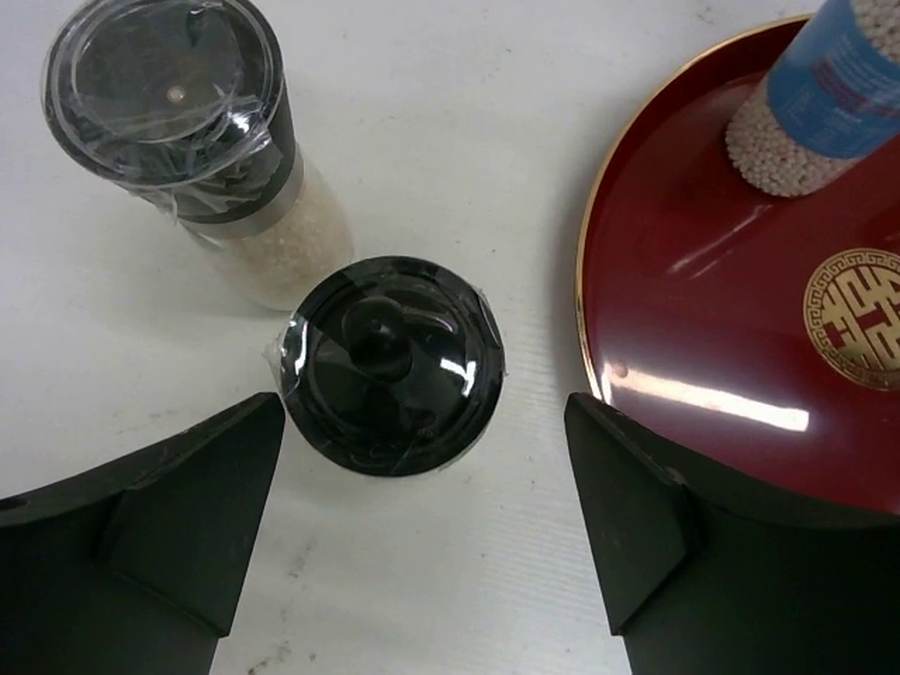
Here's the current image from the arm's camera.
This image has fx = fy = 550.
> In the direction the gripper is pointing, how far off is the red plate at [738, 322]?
roughly 0.092 m
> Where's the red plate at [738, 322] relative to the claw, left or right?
right
